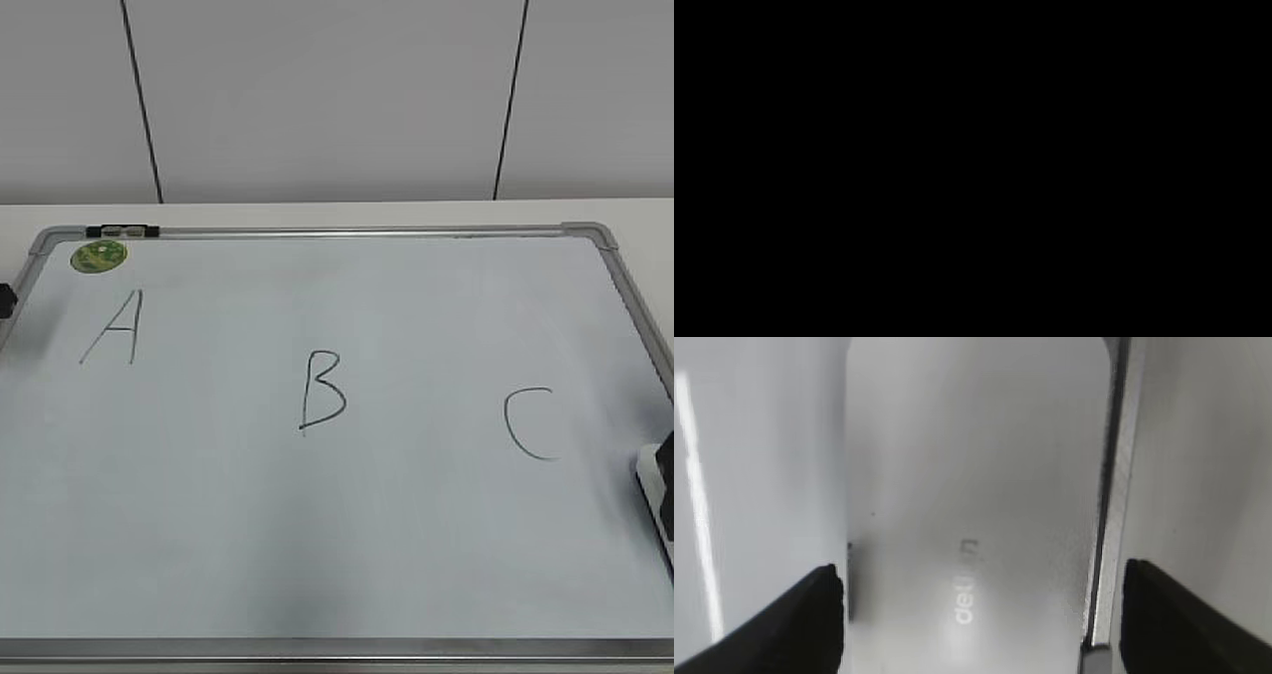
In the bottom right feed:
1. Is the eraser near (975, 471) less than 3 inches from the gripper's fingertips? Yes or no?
Yes
